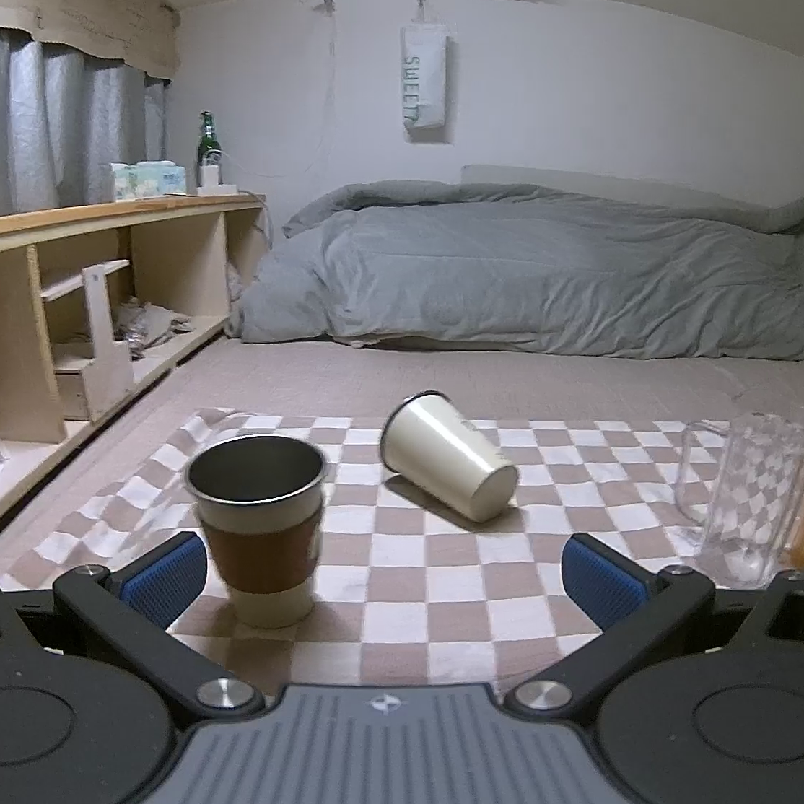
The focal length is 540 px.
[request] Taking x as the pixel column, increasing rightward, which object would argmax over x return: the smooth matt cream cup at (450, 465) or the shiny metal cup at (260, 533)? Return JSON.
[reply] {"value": "the smooth matt cream cup"}
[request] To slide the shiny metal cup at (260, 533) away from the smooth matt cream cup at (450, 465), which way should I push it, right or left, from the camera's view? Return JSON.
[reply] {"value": "left"}
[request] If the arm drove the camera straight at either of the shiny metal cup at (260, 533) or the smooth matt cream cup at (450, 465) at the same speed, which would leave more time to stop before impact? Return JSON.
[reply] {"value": "the smooth matt cream cup"}
